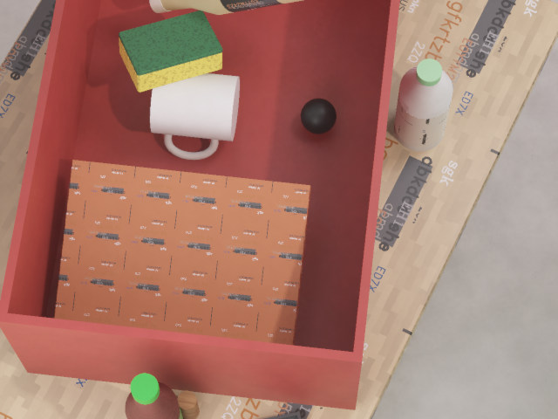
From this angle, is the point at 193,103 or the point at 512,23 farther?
the point at 512,23

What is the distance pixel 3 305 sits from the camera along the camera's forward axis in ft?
5.872

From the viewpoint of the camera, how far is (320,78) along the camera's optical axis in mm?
2119

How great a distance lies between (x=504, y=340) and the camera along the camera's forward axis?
2.798 m

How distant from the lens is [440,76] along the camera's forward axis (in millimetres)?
1933

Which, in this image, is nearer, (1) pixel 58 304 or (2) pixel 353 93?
(1) pixel 58 304

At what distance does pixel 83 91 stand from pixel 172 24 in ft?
0.541

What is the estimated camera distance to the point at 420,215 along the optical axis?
80.92 inches

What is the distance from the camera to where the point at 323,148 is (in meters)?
2.085

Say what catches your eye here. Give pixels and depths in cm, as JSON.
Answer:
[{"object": "sponge", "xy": [170, 51], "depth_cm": 199.2}, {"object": "cylinder", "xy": [188, 405], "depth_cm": 191.4}]

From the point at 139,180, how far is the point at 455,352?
99.8 cm

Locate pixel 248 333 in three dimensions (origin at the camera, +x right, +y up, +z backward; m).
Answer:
(-0.037, -0.146, -1.940)

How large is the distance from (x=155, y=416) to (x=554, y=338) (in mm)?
1169

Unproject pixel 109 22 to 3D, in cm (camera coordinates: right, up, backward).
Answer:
(-22.3, 24.5, -215.1)

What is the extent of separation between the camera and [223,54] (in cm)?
213.2

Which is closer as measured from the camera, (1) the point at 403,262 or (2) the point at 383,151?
(2) the point at 383,151

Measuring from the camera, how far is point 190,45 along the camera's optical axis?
6.557 feet

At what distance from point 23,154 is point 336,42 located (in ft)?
1.406
